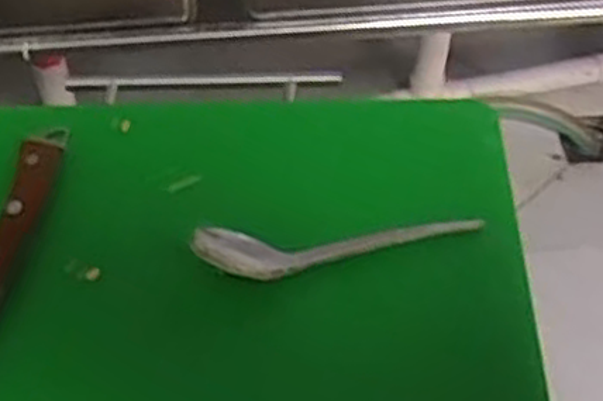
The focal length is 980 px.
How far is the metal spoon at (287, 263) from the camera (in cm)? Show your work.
Edges: (190, 237), (481, 228)
Real size across the line of sight ≈ 17.0 cm
Size in the image = √((481 − 190)² + (237 − 228)²) = 291 px
Distance = focal length × real size / size in the image = 980 × 17.0 / 291 = 57.3 cm
